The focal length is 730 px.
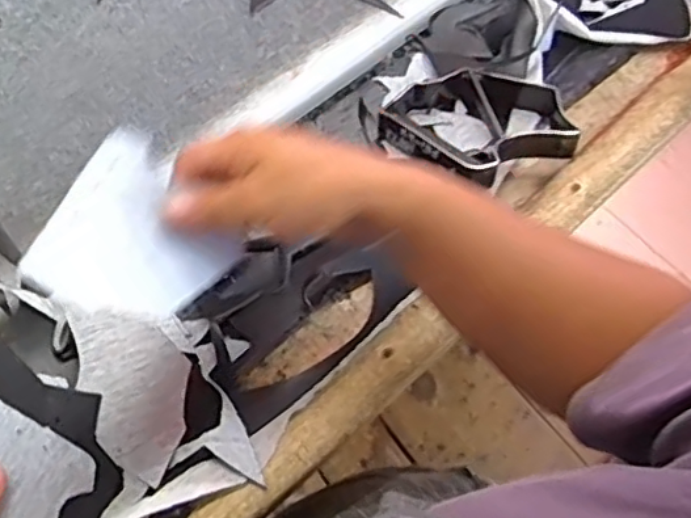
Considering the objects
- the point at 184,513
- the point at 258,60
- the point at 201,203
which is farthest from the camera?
the point at 258,60

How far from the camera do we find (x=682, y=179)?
1820mm

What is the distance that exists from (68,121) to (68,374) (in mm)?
211

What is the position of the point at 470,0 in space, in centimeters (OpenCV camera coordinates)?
(11.8, -25.0, 72.6)

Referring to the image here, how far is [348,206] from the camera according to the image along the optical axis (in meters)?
0.403

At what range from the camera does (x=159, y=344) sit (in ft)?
1.669

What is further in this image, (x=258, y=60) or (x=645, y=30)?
(x=645, y=30)

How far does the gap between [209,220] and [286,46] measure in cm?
28.8

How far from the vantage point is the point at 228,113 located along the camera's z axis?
607 millimetres

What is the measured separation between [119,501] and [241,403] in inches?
4.18

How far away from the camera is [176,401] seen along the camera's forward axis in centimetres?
49.2

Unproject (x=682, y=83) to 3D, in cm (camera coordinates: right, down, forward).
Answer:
(26.9, -14.3, 63.5)

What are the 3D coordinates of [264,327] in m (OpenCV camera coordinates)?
(-0.063, 0.052, 0.552)

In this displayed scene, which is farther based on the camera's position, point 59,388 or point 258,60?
point 258,60

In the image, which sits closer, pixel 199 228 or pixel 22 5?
pixel 199 228

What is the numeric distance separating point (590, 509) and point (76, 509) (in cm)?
33.6

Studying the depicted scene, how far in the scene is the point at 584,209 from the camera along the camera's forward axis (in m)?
0.581

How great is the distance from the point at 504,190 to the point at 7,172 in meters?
0.408

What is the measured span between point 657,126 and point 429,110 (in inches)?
7.00

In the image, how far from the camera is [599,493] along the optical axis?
0.262 metres

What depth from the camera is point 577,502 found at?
0.261 meters

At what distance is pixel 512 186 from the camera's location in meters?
0.634

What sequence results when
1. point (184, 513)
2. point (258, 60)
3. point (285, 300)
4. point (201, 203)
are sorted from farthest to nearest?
point (258, 60) → point (285, 300) → point (184, 513) → point (201, 203)
